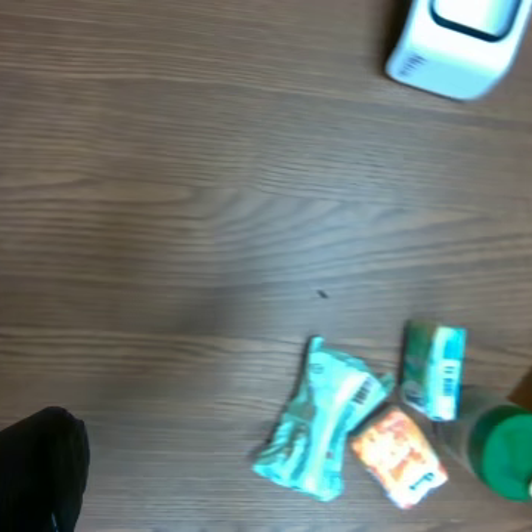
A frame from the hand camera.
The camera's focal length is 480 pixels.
For alignment with the orange packet at pixel (392, 448), what lateral step should the arm take? Roughly is fine. Tell me briefly.
=> Probably 68 mm right.
How far away from the fingertips is the pale green plastic packet at pixel (343, 390)? Roughly is fine. Tell me briefly.
=> Approximately 305 mm.
Moving forward 90 mm along where it's aimed, does the hand stay short of the orange packet at pixel (392, 448)?
=> Yes.
What's the tool-frame vertical offset between the gripper's line and the orange packet at pixel (392, 448)? Roughly is fine. Tell me briefly.
=> About 240 mm down.
